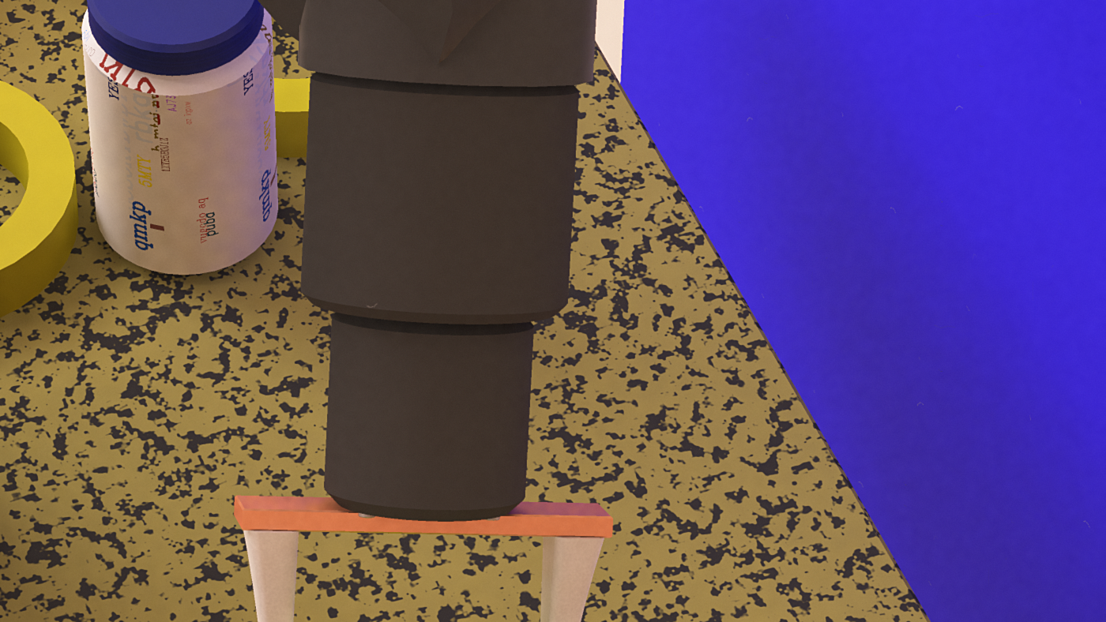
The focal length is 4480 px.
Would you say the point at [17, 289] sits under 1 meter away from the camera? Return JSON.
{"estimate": false}
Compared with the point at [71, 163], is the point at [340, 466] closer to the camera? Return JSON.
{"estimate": true}
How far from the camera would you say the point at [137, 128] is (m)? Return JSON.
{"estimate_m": 1.54}
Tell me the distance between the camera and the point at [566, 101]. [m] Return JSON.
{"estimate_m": 1.20}
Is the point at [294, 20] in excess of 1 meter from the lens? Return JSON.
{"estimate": true}
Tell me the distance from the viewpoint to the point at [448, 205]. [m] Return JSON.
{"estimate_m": 1.18}
